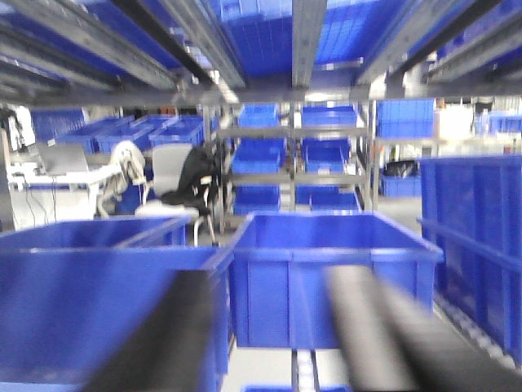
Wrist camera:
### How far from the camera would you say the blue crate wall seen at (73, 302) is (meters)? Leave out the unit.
0.569

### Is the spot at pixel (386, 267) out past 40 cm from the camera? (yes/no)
yes

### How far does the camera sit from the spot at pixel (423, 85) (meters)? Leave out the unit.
1.064

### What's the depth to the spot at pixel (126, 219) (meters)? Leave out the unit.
1.130

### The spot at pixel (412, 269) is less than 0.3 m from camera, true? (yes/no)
no

